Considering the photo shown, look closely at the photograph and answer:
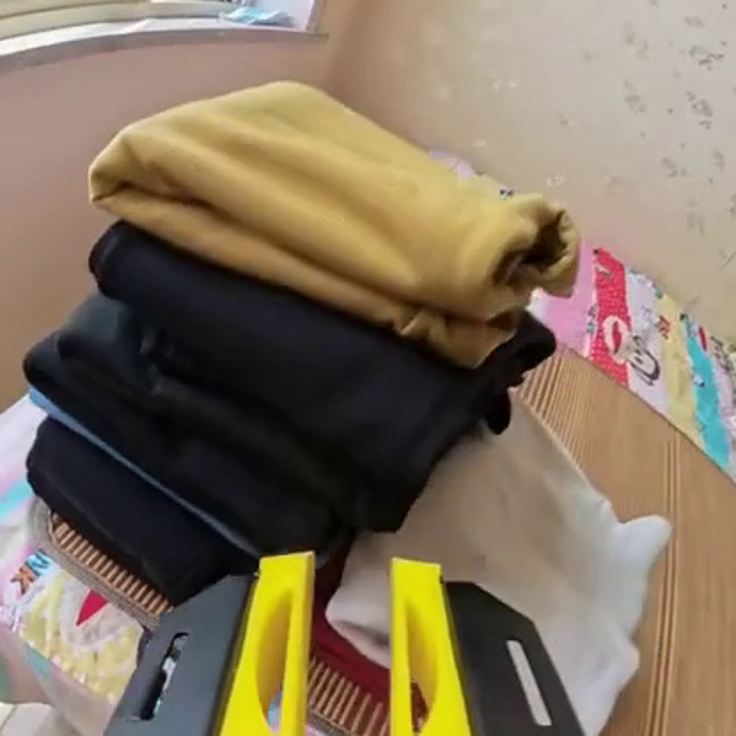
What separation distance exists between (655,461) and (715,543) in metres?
0.212

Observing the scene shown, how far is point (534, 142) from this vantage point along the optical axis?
1.710m

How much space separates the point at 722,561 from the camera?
32.03 inches

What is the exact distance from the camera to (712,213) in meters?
1.527

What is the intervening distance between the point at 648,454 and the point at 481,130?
52.01 inches

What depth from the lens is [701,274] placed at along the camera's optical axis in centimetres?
163.1

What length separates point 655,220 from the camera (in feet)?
5.373

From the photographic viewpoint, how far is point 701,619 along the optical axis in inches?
26.64

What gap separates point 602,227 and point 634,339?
23.83 inches

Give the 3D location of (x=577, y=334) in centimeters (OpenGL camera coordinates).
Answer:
(50.2, 10.7, -119.6)

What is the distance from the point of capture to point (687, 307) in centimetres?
170.2

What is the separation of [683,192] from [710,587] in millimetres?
1365

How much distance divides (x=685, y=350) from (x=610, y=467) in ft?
2.773

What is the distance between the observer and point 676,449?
1013 mm

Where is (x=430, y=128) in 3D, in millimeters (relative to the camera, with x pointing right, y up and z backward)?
(222, 905, -1839)

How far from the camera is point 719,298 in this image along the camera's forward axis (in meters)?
1.632

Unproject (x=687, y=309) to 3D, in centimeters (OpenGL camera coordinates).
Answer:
(116.0, 30.7, -170.7)
